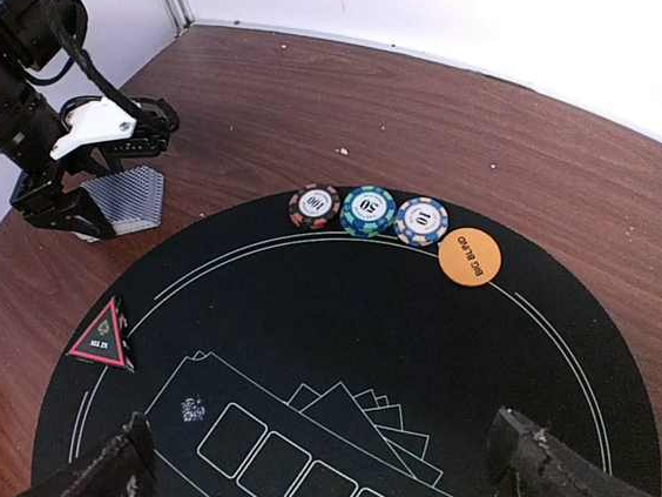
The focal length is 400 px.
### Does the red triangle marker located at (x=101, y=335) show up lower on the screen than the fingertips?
No

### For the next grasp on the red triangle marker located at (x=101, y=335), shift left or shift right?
Left

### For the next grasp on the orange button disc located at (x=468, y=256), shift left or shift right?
Right

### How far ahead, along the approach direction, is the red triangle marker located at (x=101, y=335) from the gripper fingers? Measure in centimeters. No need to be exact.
16 centimeters

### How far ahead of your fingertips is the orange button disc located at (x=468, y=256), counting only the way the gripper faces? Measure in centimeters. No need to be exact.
19 centimeters

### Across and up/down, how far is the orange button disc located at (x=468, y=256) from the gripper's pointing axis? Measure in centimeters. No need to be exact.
Right 11 centimeters, then down 4 centimeters

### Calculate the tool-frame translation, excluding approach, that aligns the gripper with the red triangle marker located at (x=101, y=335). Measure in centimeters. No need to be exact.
Left 18 centimeters, then down 10 centimeters

